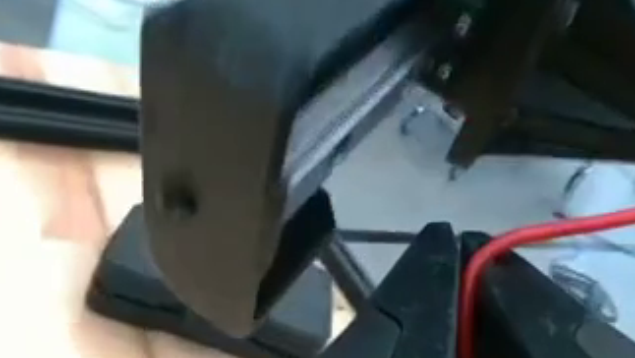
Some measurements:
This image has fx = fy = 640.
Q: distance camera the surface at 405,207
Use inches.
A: 102.1
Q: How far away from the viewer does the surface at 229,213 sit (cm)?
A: 8.1
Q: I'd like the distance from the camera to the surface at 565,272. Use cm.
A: 270.4
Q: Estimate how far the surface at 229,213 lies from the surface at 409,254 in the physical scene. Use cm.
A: 2.7
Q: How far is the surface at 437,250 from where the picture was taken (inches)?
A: 3.6
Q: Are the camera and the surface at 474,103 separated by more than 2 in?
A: yes
